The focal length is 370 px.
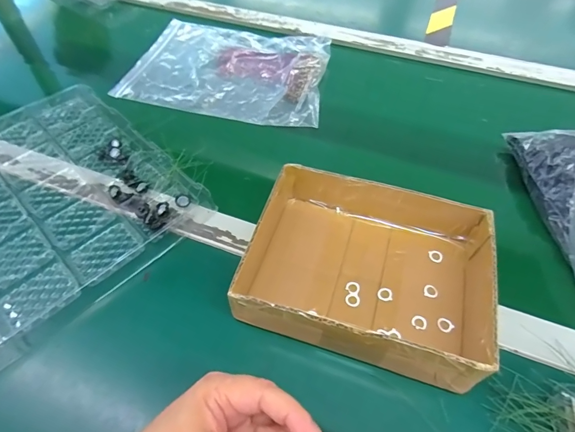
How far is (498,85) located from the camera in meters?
0.575

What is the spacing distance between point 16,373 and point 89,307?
0.075 m

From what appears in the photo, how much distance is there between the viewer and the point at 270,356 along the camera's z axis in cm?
32.9

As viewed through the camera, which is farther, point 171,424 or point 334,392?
point 334,392

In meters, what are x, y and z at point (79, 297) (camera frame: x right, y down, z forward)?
(-0.198, 0.077, 0.350)

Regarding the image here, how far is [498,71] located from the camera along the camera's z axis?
0.592 metres

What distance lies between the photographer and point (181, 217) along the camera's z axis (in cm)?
40.7

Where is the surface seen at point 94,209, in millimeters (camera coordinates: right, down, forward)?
(-220, -7, 421)

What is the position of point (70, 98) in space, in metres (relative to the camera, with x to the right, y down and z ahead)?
(-0.316, -0.171, 0.536)

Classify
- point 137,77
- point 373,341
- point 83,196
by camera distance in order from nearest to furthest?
point 373,341, point 83,196, point 137,77

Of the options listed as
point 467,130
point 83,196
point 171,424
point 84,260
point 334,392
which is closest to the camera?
point 171,424

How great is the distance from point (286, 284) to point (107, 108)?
1.185ft

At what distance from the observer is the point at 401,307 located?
1.113ft

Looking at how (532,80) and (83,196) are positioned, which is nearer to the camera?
(83,196)

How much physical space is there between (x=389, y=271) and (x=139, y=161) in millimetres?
318

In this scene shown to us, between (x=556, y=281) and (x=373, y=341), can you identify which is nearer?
(x=373, y=341)

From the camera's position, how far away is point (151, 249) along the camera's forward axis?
0.381m

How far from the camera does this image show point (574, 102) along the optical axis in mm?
553

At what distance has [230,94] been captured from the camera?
1.850 ft

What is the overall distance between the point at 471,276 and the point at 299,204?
18.9 cm

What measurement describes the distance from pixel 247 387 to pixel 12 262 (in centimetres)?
30.9

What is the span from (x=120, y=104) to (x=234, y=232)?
264 millimetres

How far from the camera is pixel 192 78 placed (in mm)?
596
